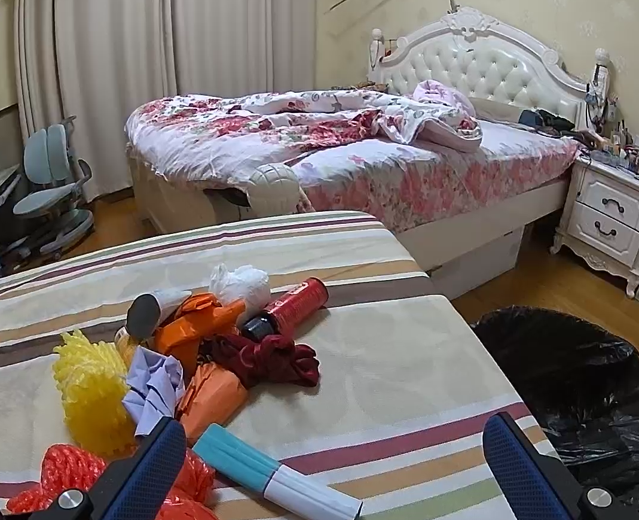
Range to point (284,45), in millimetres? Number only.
2830

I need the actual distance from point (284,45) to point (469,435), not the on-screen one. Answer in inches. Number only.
131.7

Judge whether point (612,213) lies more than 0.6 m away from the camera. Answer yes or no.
Yes.

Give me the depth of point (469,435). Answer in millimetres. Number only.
177

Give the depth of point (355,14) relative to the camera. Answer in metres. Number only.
2.776

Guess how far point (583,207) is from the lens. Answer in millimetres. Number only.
1457

